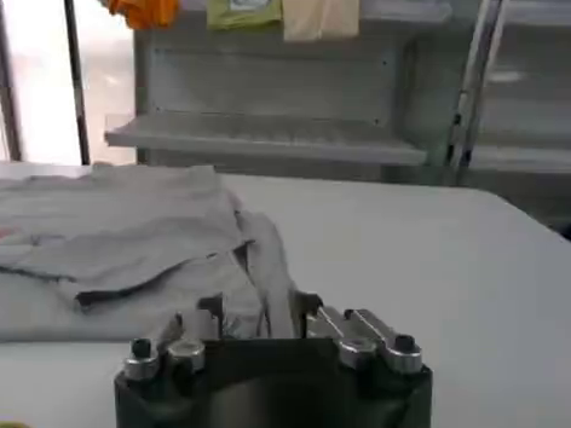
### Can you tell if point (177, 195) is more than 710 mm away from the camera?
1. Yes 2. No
2

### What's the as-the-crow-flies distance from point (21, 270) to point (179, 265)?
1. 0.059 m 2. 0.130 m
2

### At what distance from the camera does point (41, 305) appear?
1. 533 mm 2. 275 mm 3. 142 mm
2

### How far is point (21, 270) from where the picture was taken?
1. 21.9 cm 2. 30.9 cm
2

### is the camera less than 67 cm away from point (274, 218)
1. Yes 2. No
1

